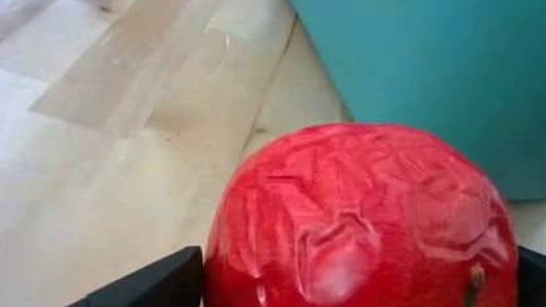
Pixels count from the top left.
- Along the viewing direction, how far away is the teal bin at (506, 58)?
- Approx. 5.3in.
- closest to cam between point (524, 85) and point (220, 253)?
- Point (220, 253).
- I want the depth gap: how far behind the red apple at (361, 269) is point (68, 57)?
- Approx. 5.4in.
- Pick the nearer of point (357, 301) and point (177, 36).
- Point (357, 301).
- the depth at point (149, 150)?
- Approx. 7.1in.
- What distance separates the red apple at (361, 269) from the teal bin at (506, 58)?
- Approx. 4.0in.
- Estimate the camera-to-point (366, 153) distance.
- Approx. 3.5in.
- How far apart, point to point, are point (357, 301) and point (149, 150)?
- Approx. 5.1in.
